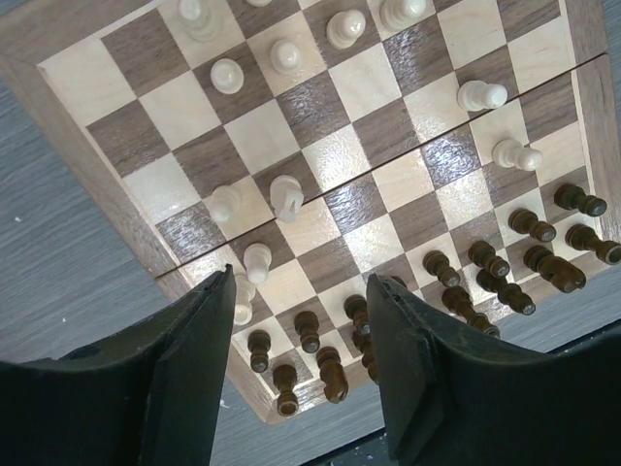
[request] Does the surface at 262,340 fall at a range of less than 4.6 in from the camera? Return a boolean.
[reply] False
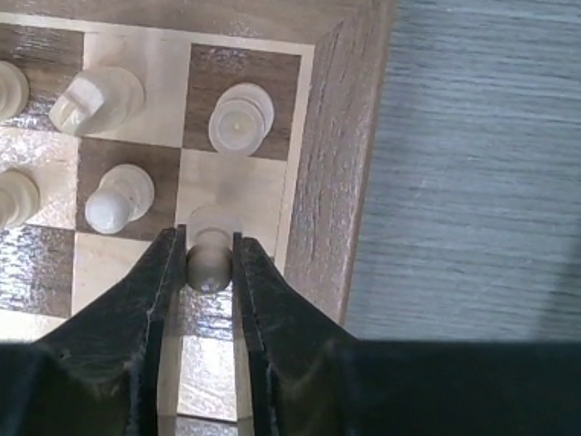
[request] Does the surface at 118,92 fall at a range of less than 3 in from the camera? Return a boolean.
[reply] False
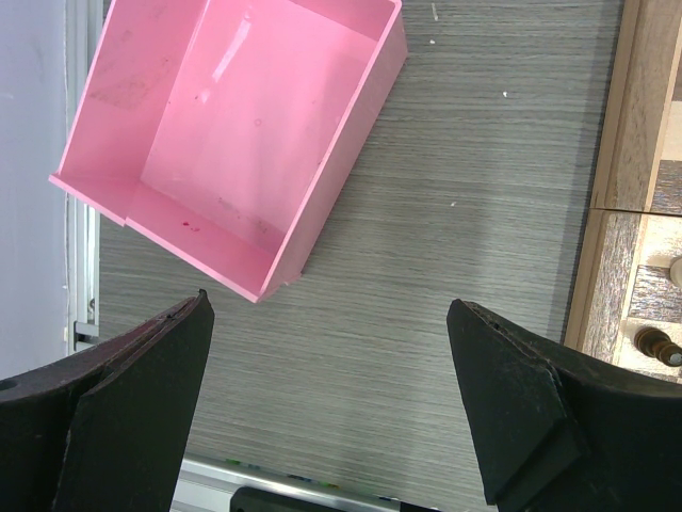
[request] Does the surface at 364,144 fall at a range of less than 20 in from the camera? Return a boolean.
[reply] True
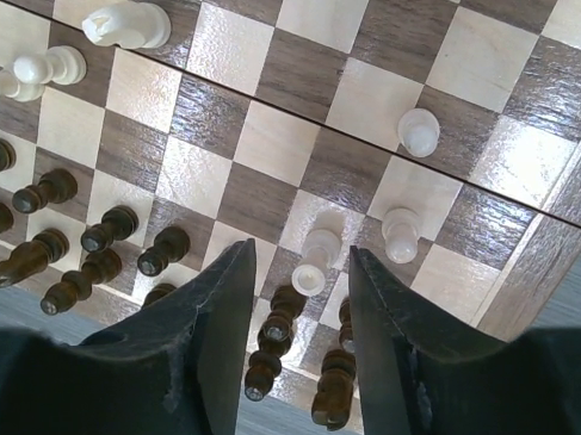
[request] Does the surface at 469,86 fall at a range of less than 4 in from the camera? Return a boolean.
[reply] False
